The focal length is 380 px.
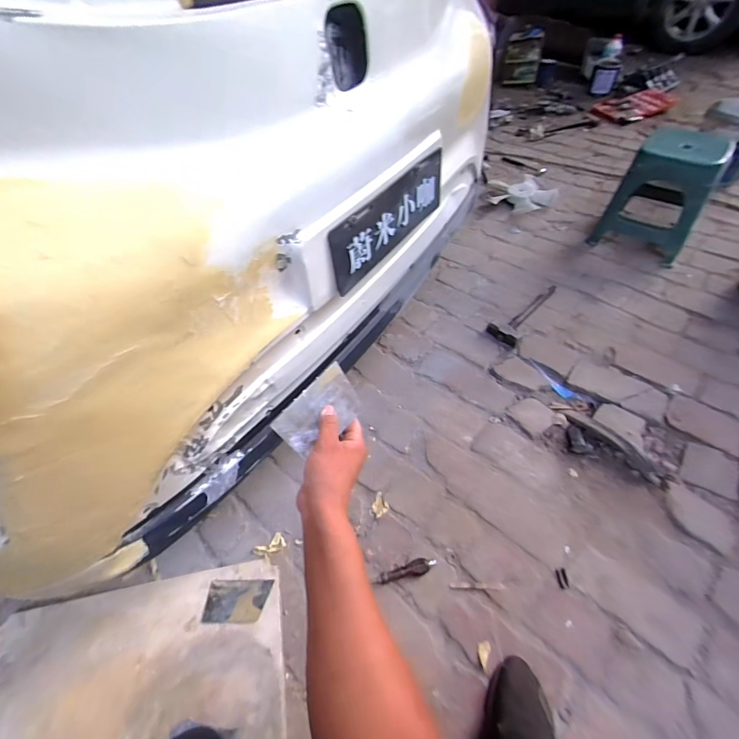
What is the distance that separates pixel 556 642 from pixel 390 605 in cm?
32.5

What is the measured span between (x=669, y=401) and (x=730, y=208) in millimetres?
1380

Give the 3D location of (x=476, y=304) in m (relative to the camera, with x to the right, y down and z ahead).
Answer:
(0.361, -0.222, 1.275)

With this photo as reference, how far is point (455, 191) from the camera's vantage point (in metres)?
0.961

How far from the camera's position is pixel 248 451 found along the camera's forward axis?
647mm

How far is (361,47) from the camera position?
20.98 inches

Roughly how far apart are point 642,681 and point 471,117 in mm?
1208

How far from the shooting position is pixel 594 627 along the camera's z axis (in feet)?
2.411

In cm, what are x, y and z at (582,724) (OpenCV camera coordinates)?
(37.0, 61.6, 65.2)

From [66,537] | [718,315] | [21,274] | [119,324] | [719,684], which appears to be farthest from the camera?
[718,315]

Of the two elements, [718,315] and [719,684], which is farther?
[718,315]

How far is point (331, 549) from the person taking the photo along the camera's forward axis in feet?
1.365

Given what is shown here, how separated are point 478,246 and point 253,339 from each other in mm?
1235

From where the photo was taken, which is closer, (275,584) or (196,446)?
(196,446)

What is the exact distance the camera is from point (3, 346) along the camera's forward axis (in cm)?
33.6

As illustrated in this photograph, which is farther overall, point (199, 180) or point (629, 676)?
point (629, 676)

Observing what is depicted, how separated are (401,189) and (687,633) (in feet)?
3.281

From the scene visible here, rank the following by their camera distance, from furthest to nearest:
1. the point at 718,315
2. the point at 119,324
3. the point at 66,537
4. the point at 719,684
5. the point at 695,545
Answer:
the point at 718,315 → the point at 695,545 → the point at 719,684 → the point at 66,537 → the point at 119,324

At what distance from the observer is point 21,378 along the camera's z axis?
35.4cm

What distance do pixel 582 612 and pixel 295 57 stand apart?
104.5 centimetres

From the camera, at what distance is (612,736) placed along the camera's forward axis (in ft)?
2.108

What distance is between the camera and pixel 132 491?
1.652 ft

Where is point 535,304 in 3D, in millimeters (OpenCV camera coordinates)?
(525, -205, 1189)
